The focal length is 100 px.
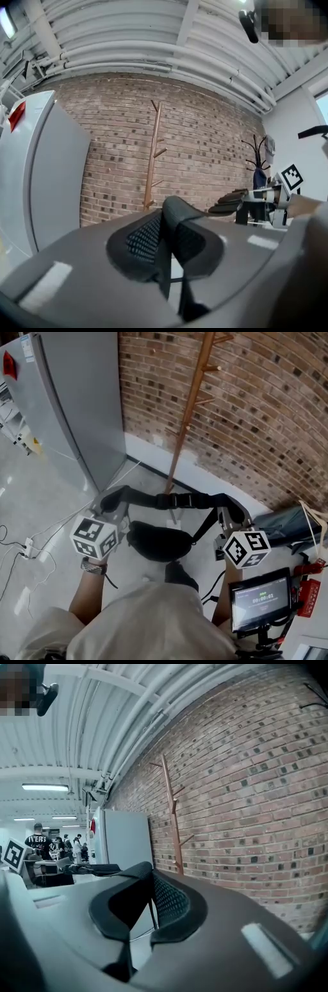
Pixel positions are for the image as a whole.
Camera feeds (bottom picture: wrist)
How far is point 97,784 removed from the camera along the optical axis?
74.65 inches

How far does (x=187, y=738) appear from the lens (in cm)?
69.4

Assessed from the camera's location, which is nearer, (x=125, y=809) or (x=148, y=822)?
(x=148, y=822)

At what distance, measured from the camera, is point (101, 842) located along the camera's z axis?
71.0 cm

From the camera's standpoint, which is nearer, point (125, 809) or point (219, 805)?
point (219, 805)

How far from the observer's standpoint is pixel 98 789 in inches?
81.19

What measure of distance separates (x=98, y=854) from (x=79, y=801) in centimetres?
331.6

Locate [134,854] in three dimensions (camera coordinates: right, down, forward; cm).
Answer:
(-28.8, 26.8, 91.5)

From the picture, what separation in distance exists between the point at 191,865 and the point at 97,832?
880mm

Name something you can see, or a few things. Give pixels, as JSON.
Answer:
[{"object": "strap", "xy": [154, 918]}]

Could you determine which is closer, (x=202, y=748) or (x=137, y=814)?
(x=202, y=748)

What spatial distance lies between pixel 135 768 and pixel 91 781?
1788 millimetres

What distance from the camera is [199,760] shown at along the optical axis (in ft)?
2.161

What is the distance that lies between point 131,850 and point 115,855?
0.167 meters

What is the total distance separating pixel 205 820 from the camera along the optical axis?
2.255ft

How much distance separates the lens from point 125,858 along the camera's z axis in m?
0.840

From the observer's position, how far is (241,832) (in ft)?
1.706

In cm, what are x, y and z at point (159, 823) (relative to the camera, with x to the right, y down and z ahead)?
(-4.5, -5.3, 104.9)
